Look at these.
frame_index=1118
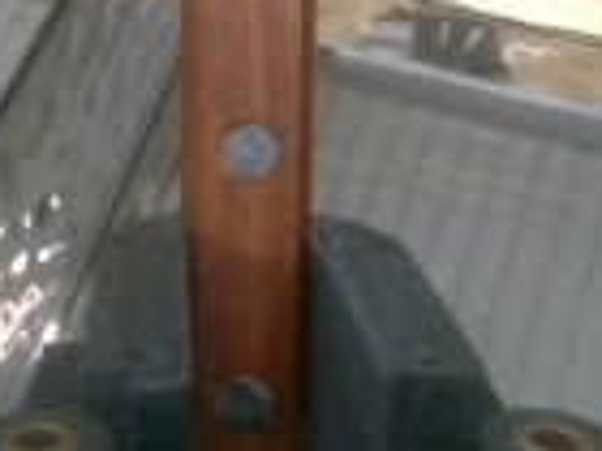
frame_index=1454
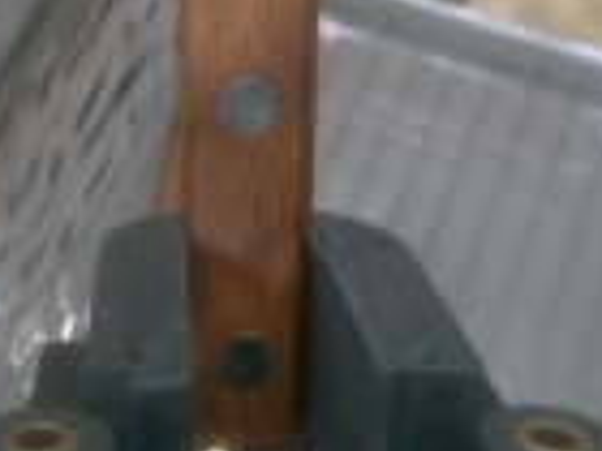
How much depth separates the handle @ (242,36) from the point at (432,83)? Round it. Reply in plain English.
Relative to the handle @ (242,36), the point at (432,83) is further back by 7 inches.
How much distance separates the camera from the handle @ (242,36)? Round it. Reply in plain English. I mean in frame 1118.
The handle @ (242,36) sits 3 inches from the camera.
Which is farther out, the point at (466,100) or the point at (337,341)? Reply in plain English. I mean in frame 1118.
Of the point at (466,100) and the point at (337,341), the more distant from the viewpoint is the point at (466,100).
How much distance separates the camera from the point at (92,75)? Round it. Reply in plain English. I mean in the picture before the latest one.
The range from the camera to the point at (92,75) is 9 inches.
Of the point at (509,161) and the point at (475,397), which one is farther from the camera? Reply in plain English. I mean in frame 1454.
Depth comparison of the point at (475,397) and the point at (509,161): the farther is the point at (509,161).
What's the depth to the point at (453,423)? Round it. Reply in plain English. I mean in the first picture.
The camera sees the point at (453,423) at a depth of 3 inches.
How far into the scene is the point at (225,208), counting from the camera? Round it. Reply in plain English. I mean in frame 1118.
The camera is separated from the point at (225,208) by 3 inches.
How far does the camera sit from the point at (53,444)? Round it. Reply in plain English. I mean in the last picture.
The depth of the point at (53,444) is 3 inches.
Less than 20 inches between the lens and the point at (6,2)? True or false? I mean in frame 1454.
true
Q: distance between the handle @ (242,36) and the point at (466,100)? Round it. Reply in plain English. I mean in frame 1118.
As the crow flies, the handle @ (242,36) to the point at (466,100) is 8 inches.
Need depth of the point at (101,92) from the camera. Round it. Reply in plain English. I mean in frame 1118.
The camera sees the point at (101,92) at a depth of 10 inches.
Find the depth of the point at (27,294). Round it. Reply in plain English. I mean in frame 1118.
Seen from the camera, the point at (27,294) lies at a depth of 10 inches.
